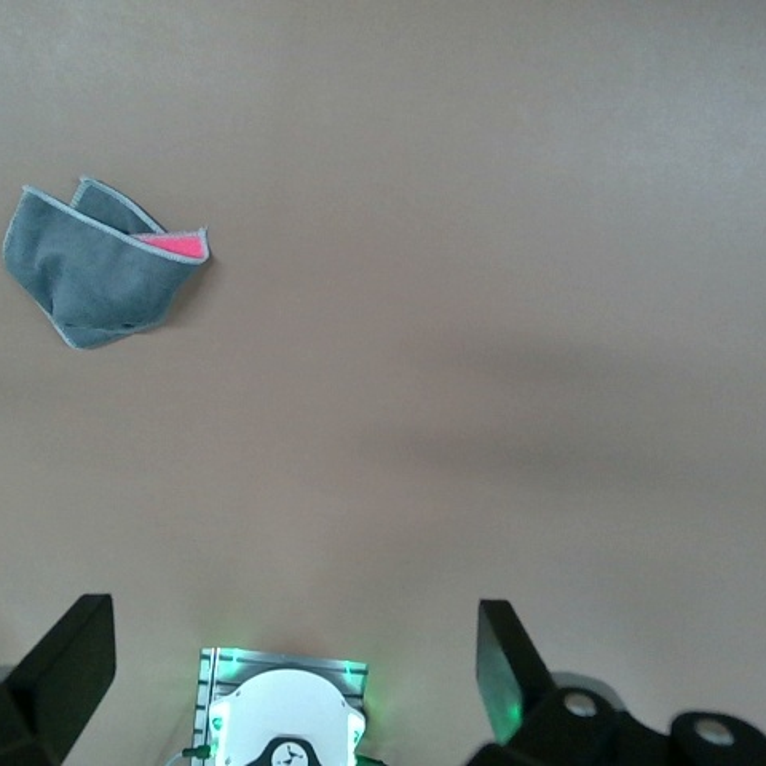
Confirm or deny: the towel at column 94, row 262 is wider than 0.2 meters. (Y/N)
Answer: N
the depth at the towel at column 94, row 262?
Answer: 52.8 centimeters
